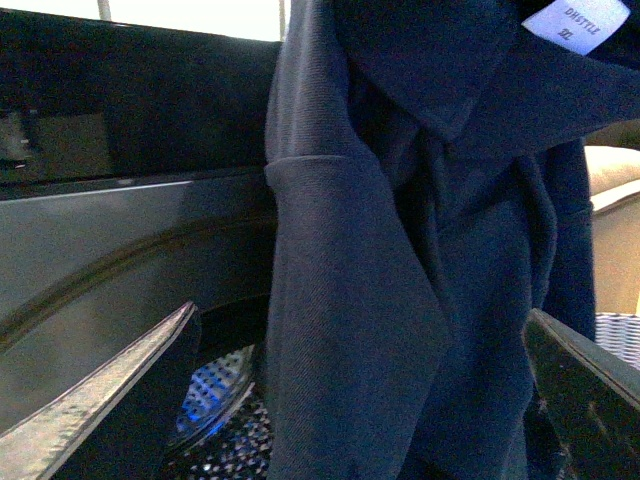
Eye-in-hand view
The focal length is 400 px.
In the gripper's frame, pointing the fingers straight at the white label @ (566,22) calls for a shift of 81 millimetres to the right and 65 millimetres up.
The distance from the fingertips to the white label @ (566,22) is 136 millimetres.
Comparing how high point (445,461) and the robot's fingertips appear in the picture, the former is lower.
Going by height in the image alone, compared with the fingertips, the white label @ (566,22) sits higher.
